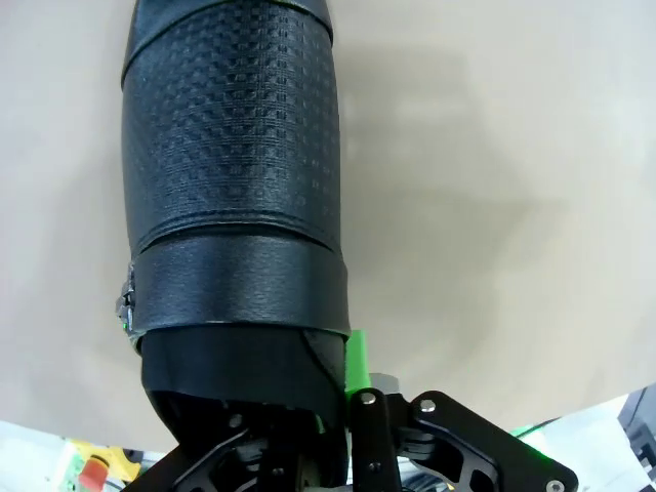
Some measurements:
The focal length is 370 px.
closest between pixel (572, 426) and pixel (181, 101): Pixel (181, 101)
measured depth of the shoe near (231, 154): 3.8 inches
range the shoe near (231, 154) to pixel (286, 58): 1.4 inches
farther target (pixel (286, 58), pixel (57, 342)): Pixel (57, 342)
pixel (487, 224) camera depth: 6.9 inches
